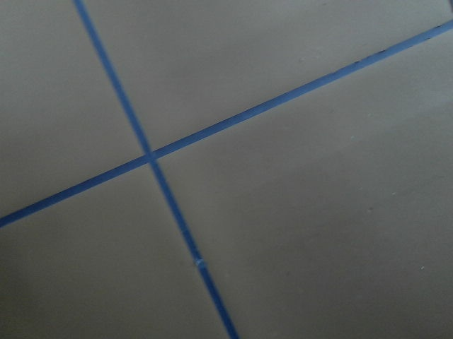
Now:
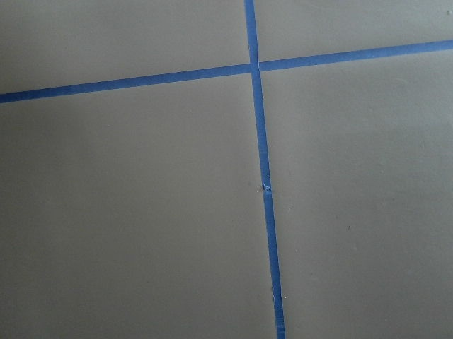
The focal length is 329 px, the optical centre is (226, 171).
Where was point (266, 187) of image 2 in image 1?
[198, 261]
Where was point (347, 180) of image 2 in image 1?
[269, 230]
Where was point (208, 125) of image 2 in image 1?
[124, 222]
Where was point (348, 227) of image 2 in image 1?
[286, 273]
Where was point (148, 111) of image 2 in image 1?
[64, 227]
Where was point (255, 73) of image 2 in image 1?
[153, 162]
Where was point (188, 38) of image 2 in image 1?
[82, 150]
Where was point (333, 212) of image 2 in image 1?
[267, 265]
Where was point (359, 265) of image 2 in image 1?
[310, 306]
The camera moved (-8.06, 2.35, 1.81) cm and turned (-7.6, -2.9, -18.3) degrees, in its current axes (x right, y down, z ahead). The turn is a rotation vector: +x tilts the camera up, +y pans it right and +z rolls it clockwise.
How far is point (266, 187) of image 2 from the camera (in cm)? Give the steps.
In image 1: (198, 261)
Lens distortion: small
Corrected for the turn = (198, 261) rotated by (7.6, 2.9, 18.3) degrees = (196, 206)
Disparity in x = 196 - 266 = -70 px
Pixels from centre = 196 - 226 = -30 px
Depth = (focal length * move right - pixels from centre * move ahead) / disparity = (329 * (-8.06) - (-30) * 1.81) / (-70) = (-2651.74 - (-54.3)) / (-70) = -2597.44 / (-70) = 37.1 cm
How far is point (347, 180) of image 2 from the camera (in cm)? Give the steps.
In image 1: (269, 230)
Lens distortion: small
Corrected for the turn = (269, 230) rotated by (7.6, 2.9, 18.3) degrees = (271, 200)
Disparity in x = 271 - 347 = -76 px
Pixels from centre = 271 - 226 = 45 px
Depth = (focal length * move right - pixels from centre * move ahead) / disparity = (329 * (-8.06) - 45 * 1.81) / (-76) = (-2651.74 - 81.45) / (-76) = -2733.19 / (-76) = 36.0 cm
